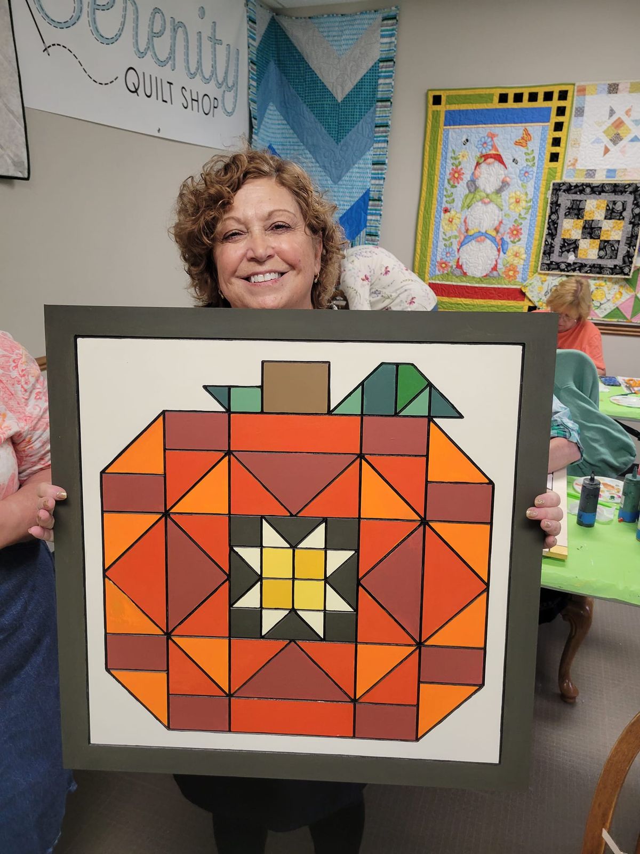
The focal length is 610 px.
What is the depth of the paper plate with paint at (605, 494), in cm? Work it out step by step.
Edge pixels: (572, 487), (622, 493)
Physical size ≈ 15.9 cm
Apparent size = √((622 − 572)² + (493 − 487)²) = 50 px
Depth = focal length × physical size / apparent size = 610 × 15.9 / 50 = 194.0 cm
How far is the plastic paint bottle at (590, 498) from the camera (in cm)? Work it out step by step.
Edge pixels: (592, 475), (584, 527)
Physical size ≈ 14.5 cm
Apparent size = √((592 − 584)² + (527 − 475)²) = 53 px
Depth = focal length × physical size / apparent size = 610 × 14.5 / 53 = 166.9 cm
